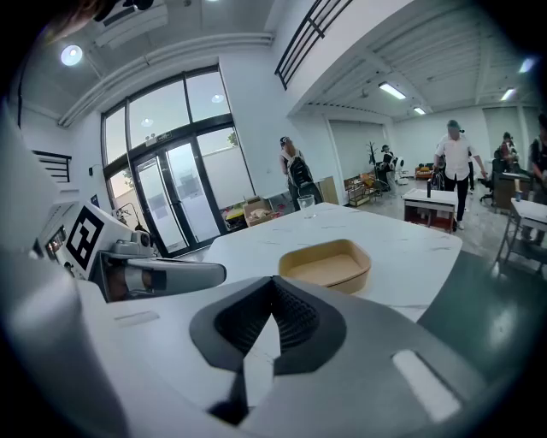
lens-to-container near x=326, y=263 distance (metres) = 0.3
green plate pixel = No green plate in this image.
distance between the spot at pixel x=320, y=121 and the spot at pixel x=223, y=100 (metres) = 2.5
